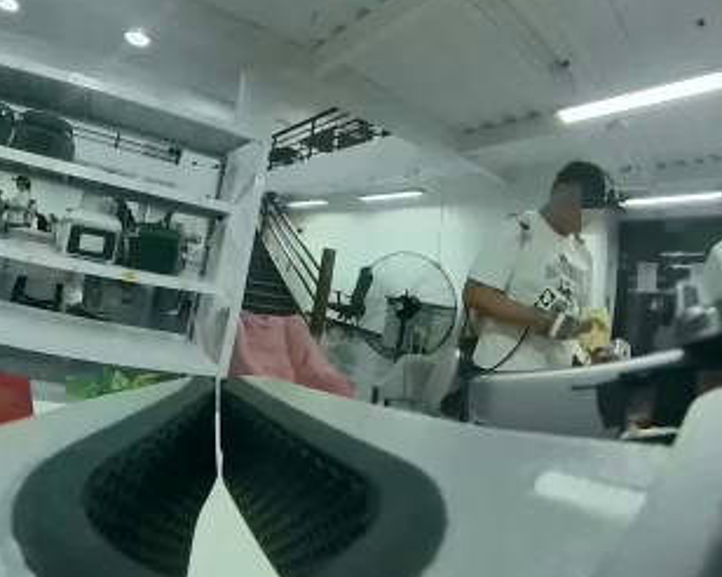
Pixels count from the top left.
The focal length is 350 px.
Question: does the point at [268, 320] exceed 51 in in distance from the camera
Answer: yes

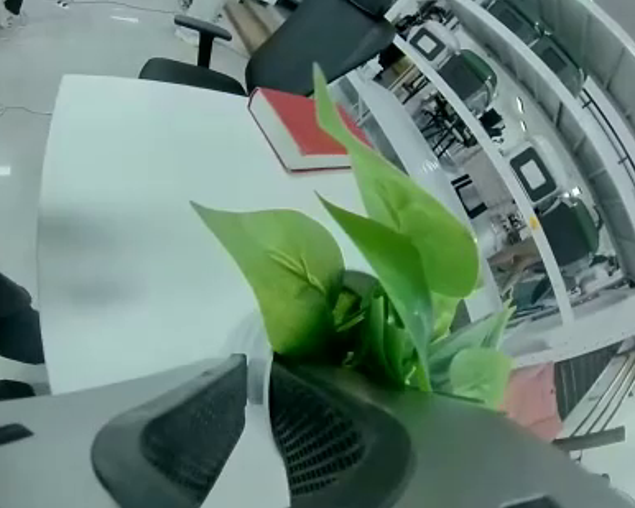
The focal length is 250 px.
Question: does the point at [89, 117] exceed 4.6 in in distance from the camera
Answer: yes

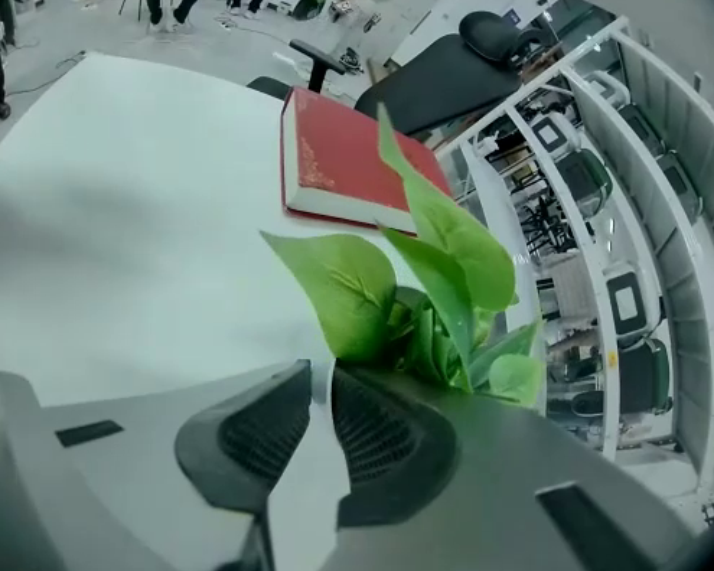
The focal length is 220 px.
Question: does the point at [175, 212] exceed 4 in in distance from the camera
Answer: yes

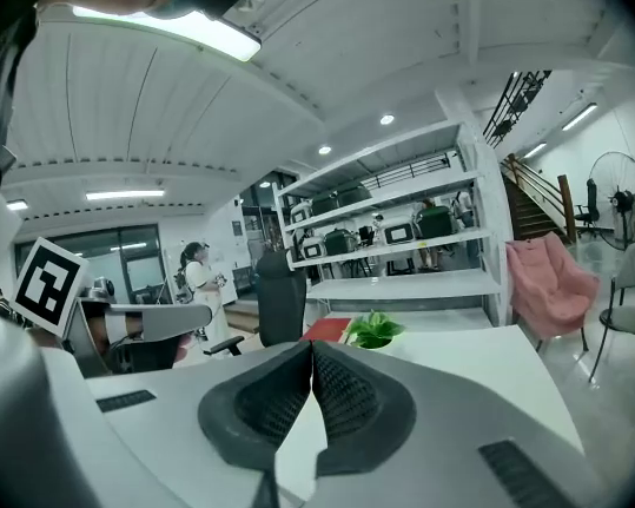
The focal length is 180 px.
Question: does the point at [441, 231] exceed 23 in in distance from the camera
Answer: yes

